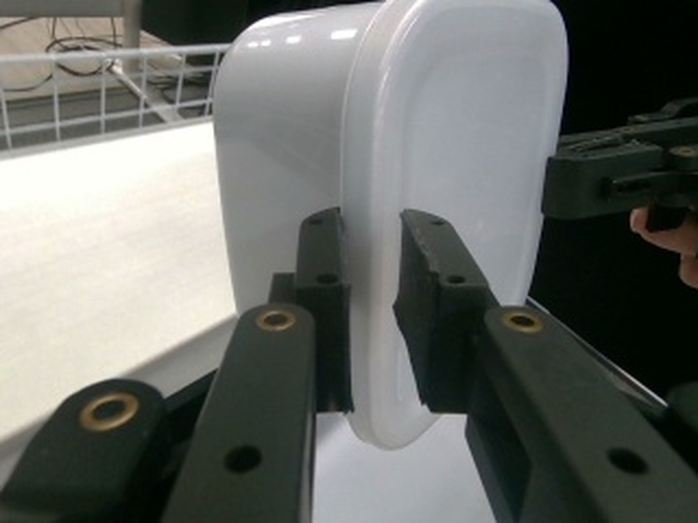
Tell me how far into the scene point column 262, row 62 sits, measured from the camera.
0.149 metres.
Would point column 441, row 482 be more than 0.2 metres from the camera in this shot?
Yes.
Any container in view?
Yes.
